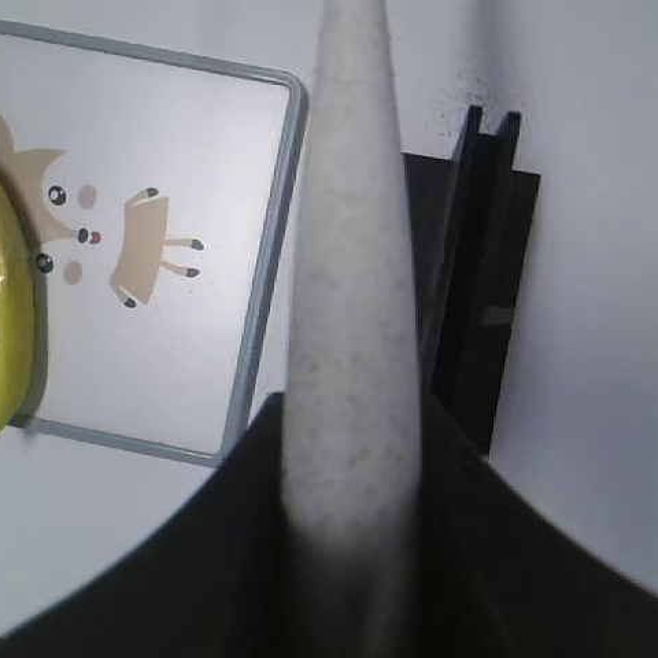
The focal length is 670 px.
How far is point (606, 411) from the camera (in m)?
0.368
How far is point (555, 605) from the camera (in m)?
0.061
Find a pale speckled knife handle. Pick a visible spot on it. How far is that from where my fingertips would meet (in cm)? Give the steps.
Where the fingertips would meet: at (352, 444), depth: about 12.1 cm
Pale speckled knife handle: at (351, 425), depth: about 8.6 cm
Ahead = object depth - fingertip depth = 8.6 - 12.1 = -3.5 cm
Right of the fingertips: about 0.0 cm
Down from the fingertips: about -1.0 cm
Total distance = sqrt(ahead^2 + right^2 + down^2) = sqrt((-3.5)^2 + 0.0^2 + (-1.0)^2) = 3.6 cm
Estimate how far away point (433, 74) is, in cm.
36.7
